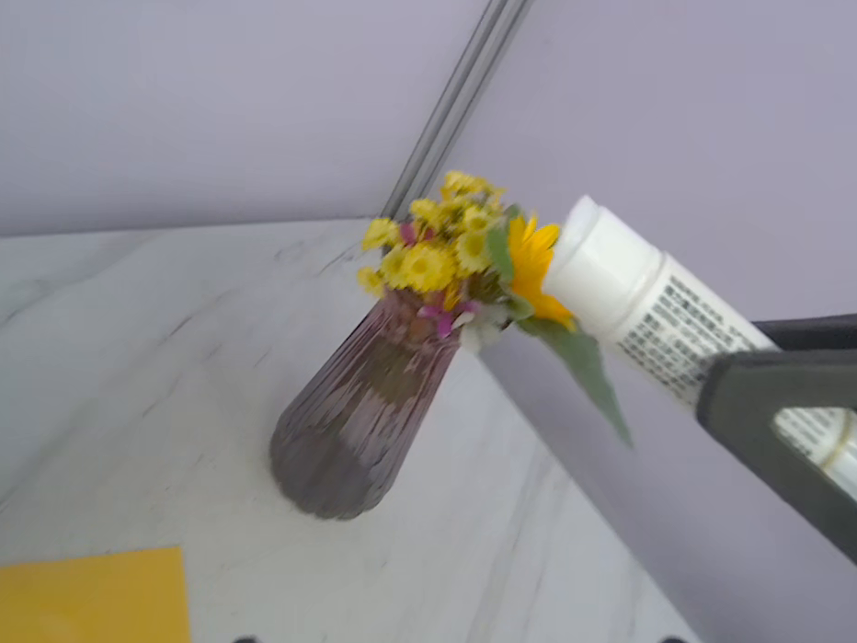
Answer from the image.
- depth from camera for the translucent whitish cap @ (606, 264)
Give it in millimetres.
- about 140 millimeters
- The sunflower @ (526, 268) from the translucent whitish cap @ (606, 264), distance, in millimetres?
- about 206 millimeters
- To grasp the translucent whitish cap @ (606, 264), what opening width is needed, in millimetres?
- about 22 millimeters
